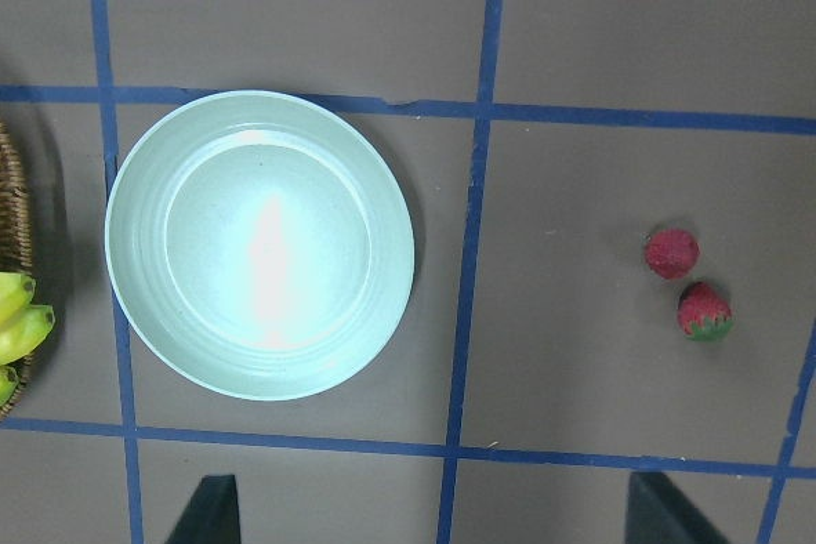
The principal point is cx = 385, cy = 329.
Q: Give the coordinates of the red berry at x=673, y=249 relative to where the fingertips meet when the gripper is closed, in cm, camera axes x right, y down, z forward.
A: (16.7, -8.9, 24.2)
